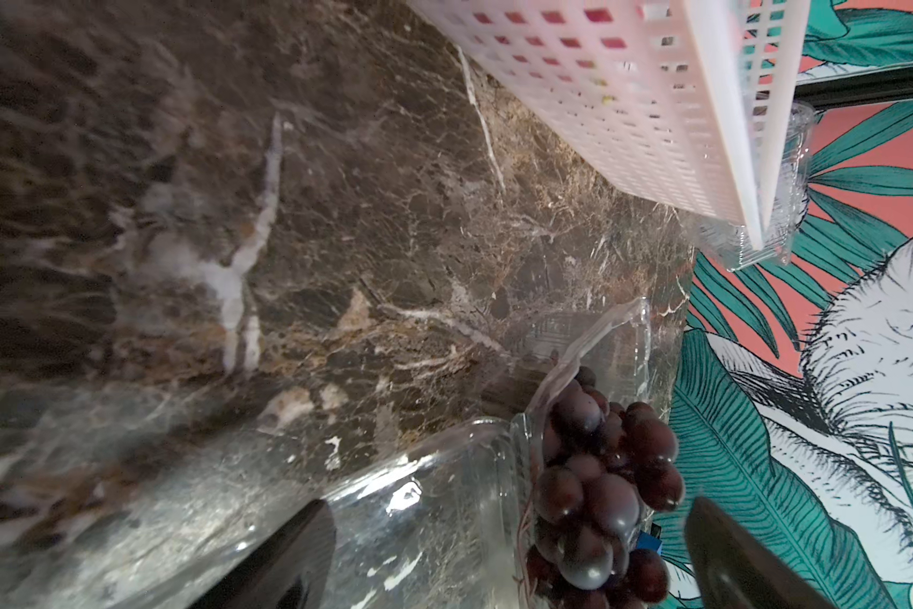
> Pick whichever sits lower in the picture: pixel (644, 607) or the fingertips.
Pixel (644, 607) is lower in the picture.
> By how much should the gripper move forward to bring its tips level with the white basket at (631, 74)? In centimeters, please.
5.9 cm from the fingertips.
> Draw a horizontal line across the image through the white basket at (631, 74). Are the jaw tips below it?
Yes.
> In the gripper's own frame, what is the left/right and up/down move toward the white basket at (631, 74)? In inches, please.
Move the gripper 1.4 in right and 3.9 in up.
